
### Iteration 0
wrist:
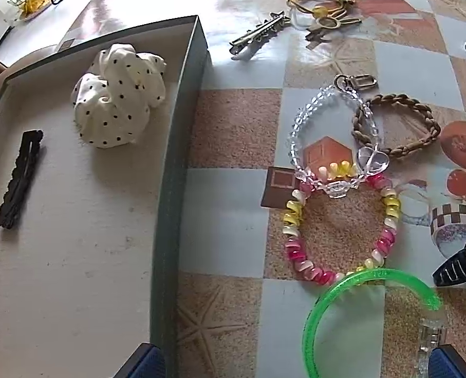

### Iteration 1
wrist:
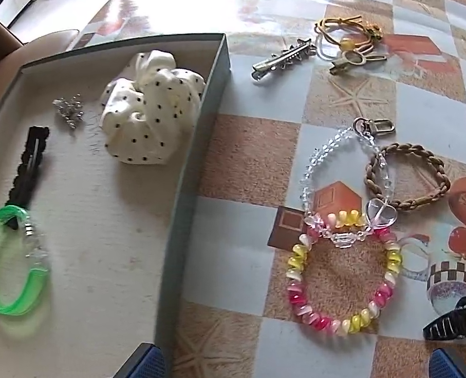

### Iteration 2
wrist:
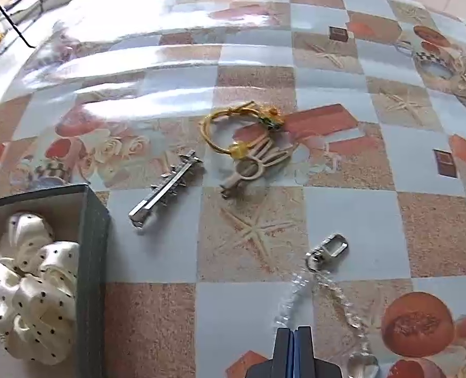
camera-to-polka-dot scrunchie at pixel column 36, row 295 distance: 5 in
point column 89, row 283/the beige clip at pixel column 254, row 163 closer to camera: point column 89, row 283
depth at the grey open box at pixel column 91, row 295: 6 in
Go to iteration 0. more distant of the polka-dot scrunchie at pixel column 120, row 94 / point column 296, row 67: point column 296, row 67
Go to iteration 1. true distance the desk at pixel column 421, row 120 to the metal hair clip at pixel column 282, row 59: 4 in
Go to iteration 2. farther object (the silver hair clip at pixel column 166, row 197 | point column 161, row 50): point column 161, row 50
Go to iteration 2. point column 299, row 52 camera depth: 11 in
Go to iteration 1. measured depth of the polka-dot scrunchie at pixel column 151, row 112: 7 in
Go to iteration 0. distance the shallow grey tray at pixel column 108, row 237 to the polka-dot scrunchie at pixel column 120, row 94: 3 in
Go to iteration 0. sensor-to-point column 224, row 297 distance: 6 in
